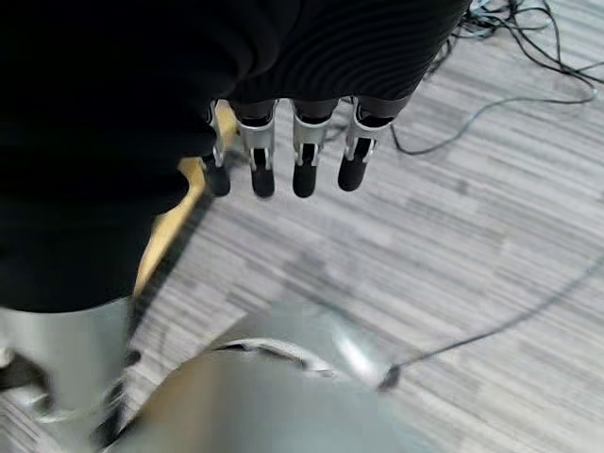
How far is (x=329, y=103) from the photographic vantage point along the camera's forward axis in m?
0.14

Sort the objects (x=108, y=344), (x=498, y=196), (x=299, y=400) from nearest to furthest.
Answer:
(x=108, y=344) → (x=299, y=400) → (x=498, y=196)

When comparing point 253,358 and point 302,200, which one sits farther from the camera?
point 302,200

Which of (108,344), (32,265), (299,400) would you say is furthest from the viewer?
(299,400)

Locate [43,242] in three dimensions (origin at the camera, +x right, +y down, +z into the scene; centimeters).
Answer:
(-5.6, 0.0, 6.9)

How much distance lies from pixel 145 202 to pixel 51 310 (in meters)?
0.04

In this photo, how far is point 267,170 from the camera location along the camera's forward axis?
0.17 meters

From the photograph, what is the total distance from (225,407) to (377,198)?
1.737 ft

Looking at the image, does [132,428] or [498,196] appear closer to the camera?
[132,428]

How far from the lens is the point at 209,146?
3.04 inches

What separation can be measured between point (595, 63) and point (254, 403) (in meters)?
0.94

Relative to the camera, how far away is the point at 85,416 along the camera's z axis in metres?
0.11

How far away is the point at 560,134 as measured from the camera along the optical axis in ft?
1.90

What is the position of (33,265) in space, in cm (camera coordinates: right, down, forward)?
(-6.1, 0.6, 7.2)

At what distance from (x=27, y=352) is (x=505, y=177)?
0.70 m

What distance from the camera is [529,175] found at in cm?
56.3

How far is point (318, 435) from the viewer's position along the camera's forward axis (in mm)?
124

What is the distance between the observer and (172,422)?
0.414 feet

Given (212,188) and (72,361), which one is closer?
(72,361)

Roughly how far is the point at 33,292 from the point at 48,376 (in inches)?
1.50

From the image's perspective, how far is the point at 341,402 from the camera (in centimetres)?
15.1

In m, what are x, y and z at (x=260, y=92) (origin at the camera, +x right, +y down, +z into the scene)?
(-0.008, -0.048, 0.096)

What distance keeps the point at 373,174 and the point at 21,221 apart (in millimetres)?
605
